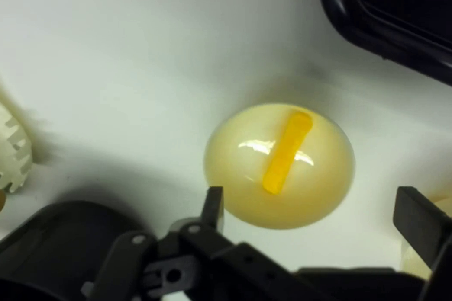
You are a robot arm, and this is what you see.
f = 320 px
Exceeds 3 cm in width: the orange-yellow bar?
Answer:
no
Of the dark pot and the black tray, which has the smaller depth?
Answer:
The black tray, I think.
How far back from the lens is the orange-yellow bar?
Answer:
The depth is 19.1 cm.
